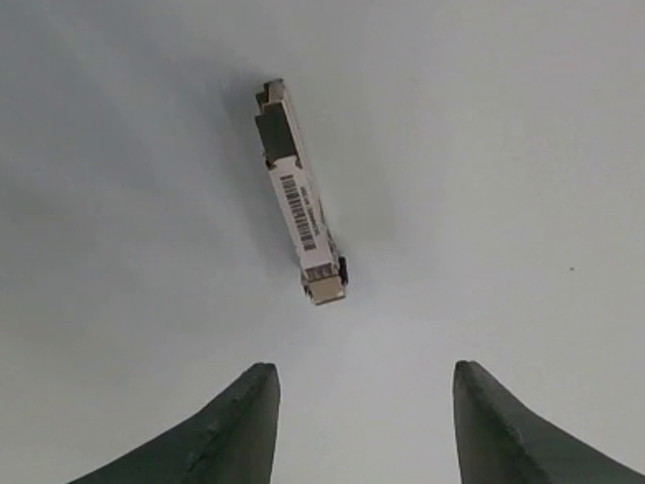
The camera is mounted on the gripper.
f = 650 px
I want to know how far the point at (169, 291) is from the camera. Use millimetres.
186 millimetres
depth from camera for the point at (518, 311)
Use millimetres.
197 millimetres
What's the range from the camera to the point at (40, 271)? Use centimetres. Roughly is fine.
18 centimetres
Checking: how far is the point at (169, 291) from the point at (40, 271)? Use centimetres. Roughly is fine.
3 centimetres
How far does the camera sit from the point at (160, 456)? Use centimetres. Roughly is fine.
9 centimetres
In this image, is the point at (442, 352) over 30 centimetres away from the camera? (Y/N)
N
